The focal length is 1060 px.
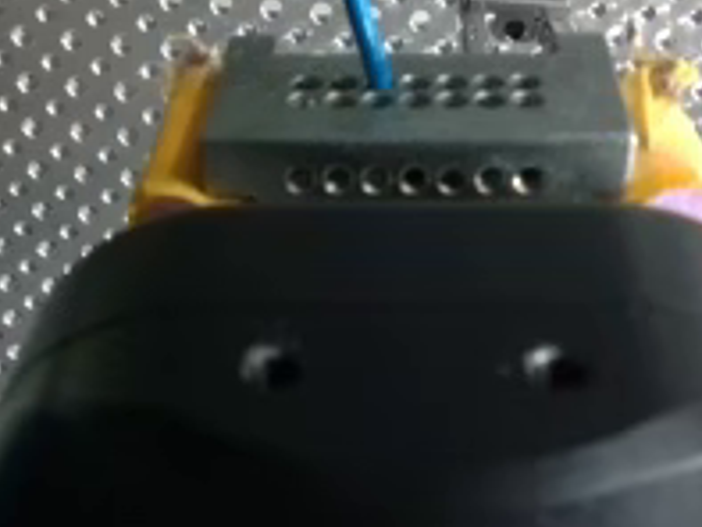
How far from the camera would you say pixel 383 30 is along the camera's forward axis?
43.8 cm

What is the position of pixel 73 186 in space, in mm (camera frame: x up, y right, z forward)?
(34, -123, 479)

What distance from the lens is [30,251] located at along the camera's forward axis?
0.498m

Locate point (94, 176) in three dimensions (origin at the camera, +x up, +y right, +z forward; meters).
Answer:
(0.038, -0.113, 0.476)

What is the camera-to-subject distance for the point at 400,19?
43.5 centimetres

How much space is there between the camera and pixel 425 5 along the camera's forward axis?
43.1 centimetres

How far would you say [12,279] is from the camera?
0.509 m

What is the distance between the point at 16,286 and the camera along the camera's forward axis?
20.07 inches

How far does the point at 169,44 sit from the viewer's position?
0.443m

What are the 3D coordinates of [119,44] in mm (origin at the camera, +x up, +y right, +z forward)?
(90, -95, 446)

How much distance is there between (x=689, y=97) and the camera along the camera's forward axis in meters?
0.449

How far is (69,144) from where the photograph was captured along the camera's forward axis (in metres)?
0.468
